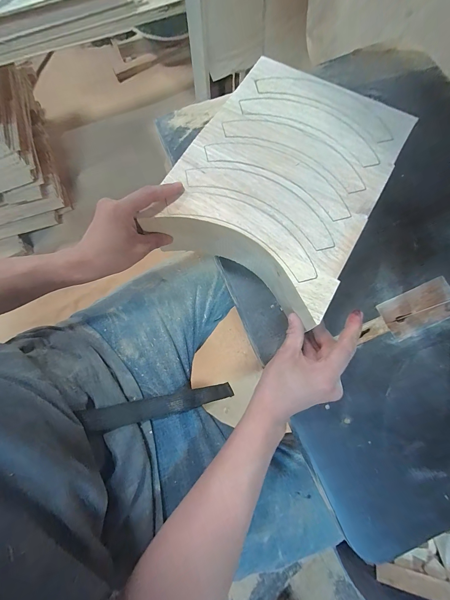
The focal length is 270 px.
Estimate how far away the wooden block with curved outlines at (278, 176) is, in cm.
38.3
